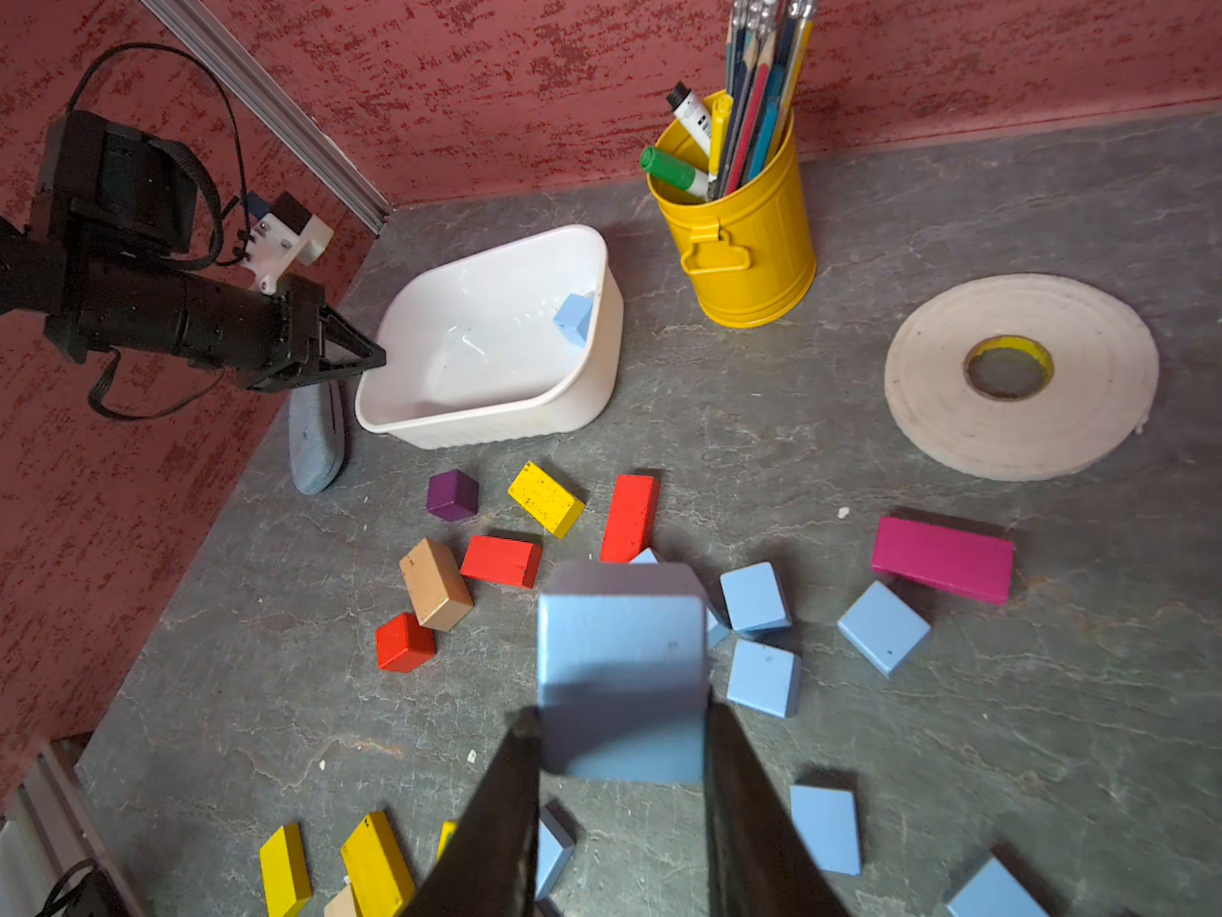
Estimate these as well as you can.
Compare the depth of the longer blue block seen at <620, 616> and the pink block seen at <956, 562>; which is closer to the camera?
longer blue block
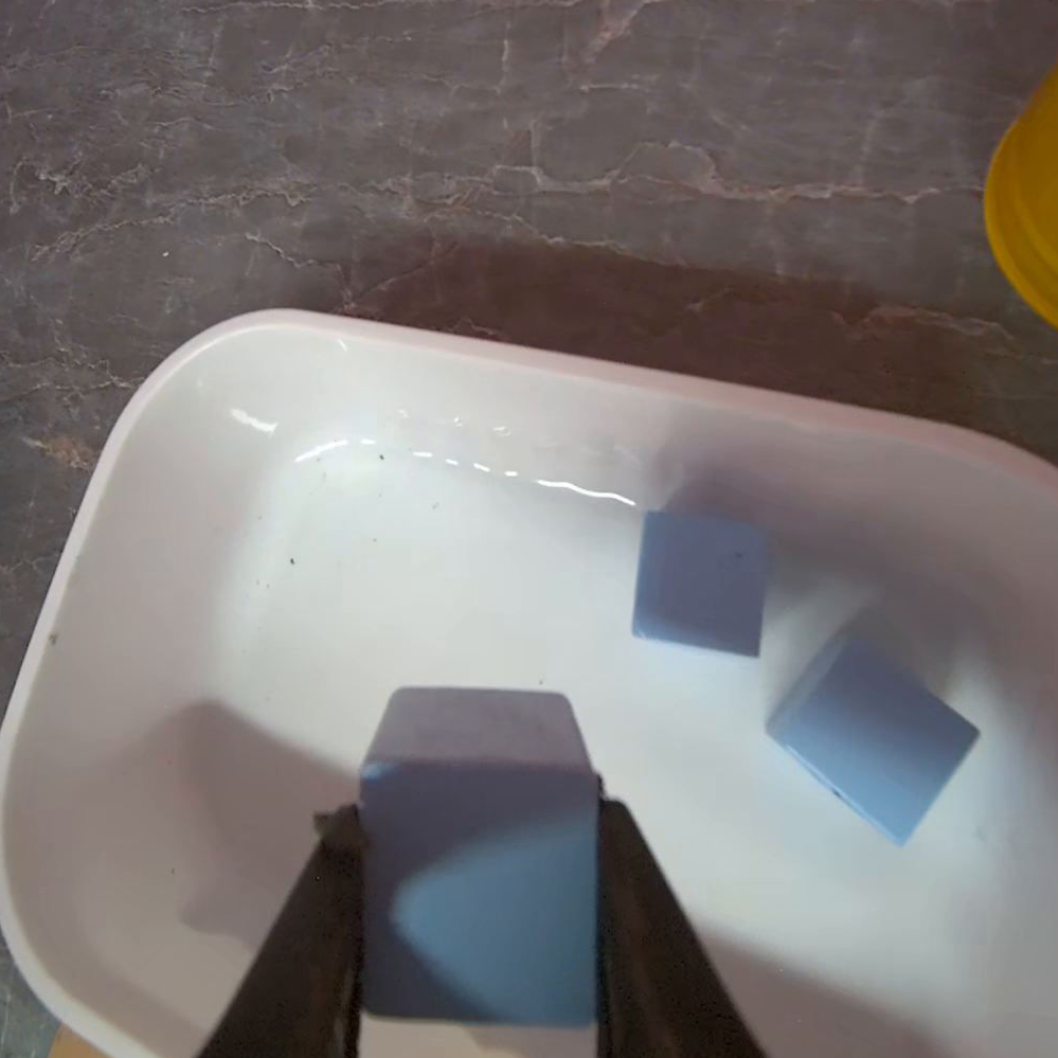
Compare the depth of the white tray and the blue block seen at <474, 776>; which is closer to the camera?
blue block
